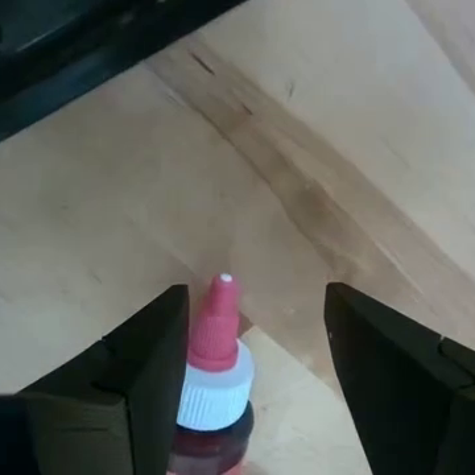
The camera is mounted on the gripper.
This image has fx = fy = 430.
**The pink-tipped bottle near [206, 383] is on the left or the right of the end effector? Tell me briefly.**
Relative to the gripper, the pink-tipped bottle near [206, 383] is on the left.

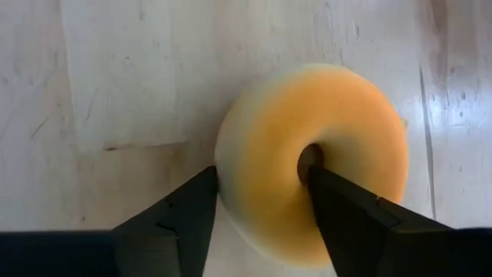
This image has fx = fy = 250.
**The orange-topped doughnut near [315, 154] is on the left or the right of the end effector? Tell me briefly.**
Relative to the gripper, the orange-topped doughnut near [315, 154] is on the right.

